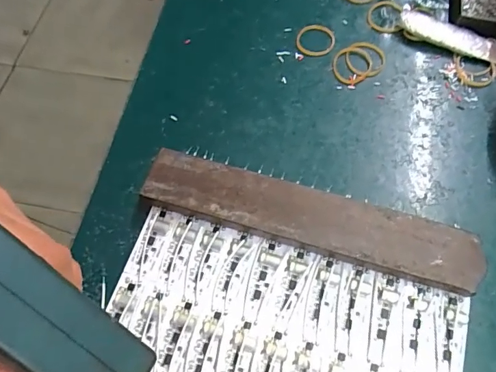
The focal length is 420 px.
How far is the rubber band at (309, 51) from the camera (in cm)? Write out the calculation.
Edges: (295, 40), (335, 40)
Real size ≈ 3.0 cm
Apparent size = 335 - 295 = 40 px
Depth = focal length · real size / apparent size = 420 · 3.0 / 40 = 31.5 cm
